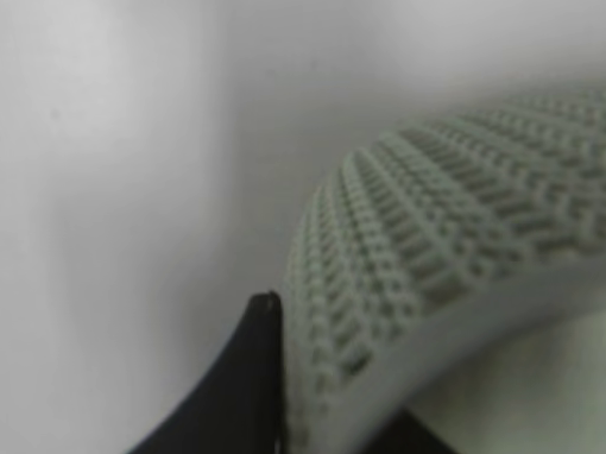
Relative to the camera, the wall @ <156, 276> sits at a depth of 19.2 cm.
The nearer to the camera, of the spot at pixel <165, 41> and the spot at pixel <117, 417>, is the spot at pixel <165, 41>.
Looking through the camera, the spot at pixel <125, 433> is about 21.3 cm away.
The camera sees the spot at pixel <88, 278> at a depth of 18.8 cm.
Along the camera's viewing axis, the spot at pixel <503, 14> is 17.6 cm out.
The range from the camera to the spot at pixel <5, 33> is 15.6 cm.
